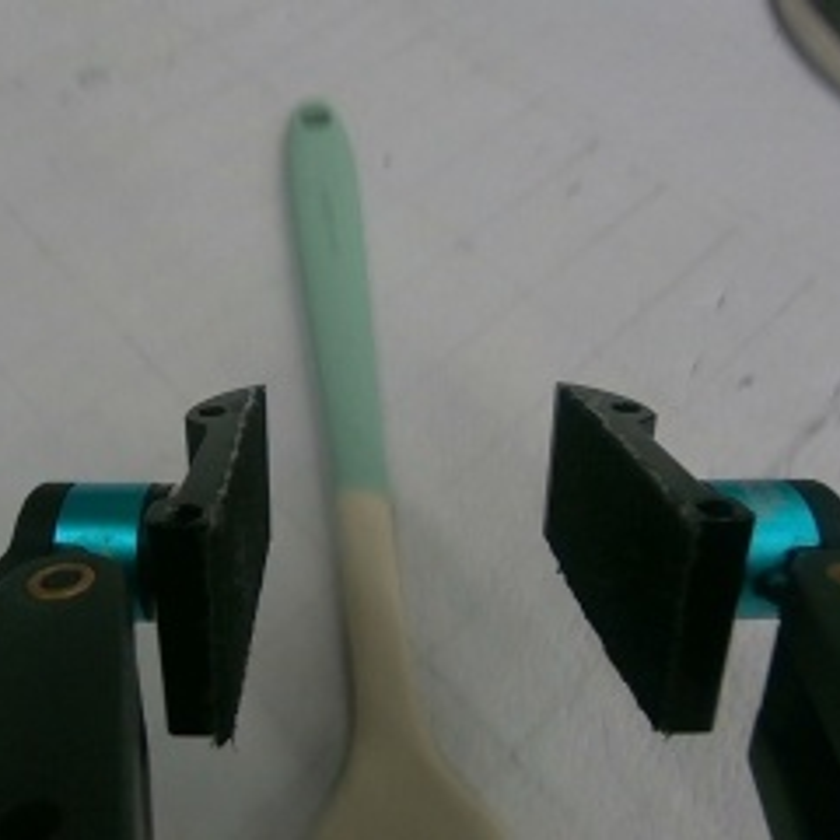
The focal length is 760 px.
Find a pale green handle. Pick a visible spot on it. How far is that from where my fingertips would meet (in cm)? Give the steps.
Where the fingertips would meet: pixel (392, 463), depth ≈ 11.2 cm
Pale green handle: pixel (320, 148), depth ≈ 18.6 cm
Forward = object depth − fingertip depth = 18.6 − 11.2 = 7.4 cm
Right of the fingertips ≈ -1.2 cm
Down from the fingertips ≈ -7.3 cm
Distance = √(forward² + right² + down²) = √(7.4² + (-1.2)² + (-7.3)²) = 10.5 cm
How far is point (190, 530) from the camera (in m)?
0.07
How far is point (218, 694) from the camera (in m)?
0.07
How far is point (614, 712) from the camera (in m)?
0.12
